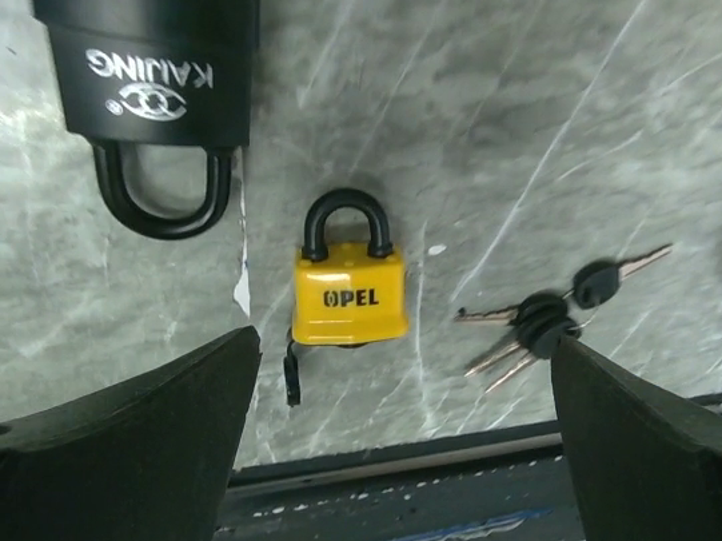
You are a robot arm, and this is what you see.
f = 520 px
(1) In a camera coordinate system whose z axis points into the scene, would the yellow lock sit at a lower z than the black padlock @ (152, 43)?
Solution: no
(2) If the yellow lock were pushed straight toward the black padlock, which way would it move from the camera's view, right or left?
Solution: left
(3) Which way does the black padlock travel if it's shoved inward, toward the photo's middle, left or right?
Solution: right
